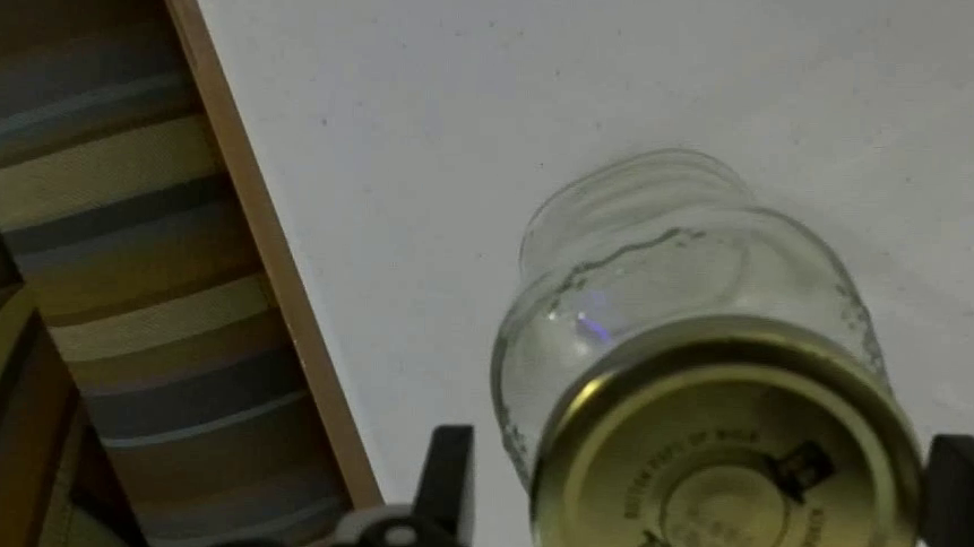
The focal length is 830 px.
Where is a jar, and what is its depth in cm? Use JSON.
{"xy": [710, 444], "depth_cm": 13.9}
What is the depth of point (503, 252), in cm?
29.9
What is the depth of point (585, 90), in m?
0.276
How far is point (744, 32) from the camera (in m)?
0.269
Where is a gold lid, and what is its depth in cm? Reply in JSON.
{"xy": [725, 487], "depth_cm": 14.1}
